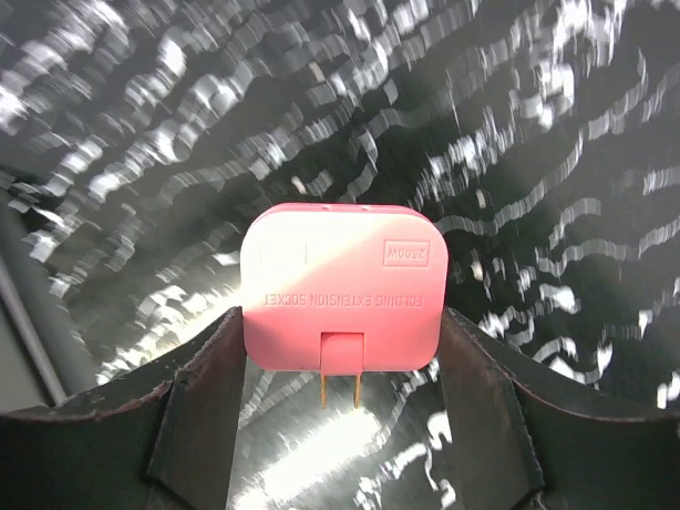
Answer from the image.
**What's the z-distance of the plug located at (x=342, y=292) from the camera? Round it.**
about 5 inches

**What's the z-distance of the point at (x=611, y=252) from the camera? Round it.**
about 11 inches

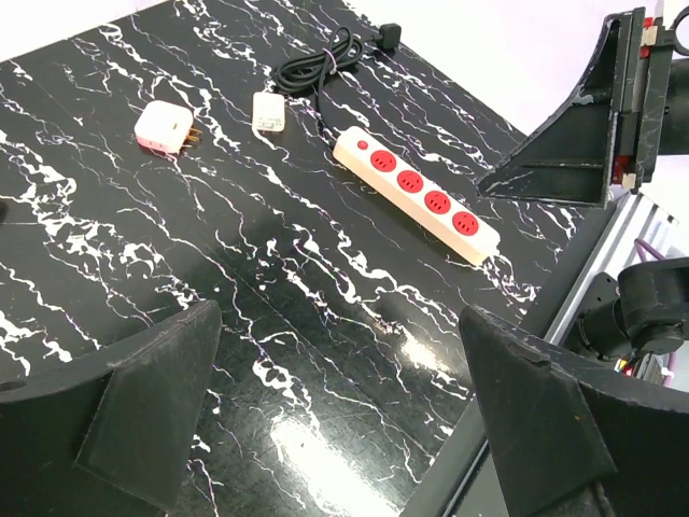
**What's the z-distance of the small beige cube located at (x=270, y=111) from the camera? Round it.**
about 22 inches

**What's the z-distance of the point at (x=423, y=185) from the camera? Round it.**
about 22 inches

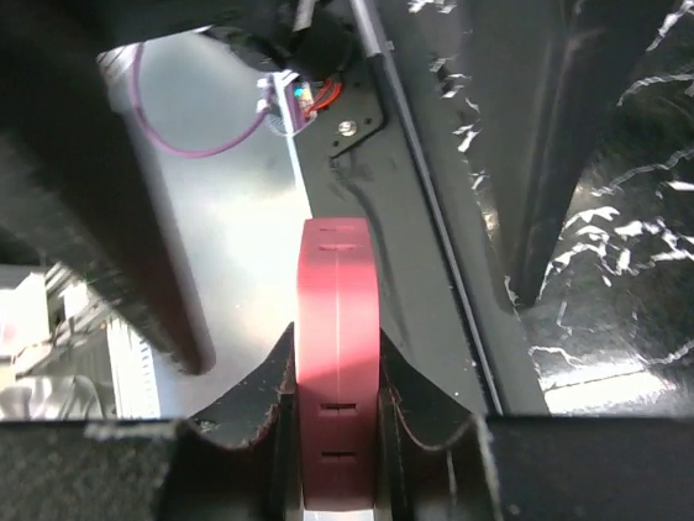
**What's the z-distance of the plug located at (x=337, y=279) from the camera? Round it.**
about 4 inches

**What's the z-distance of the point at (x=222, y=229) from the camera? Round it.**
about 23 inches

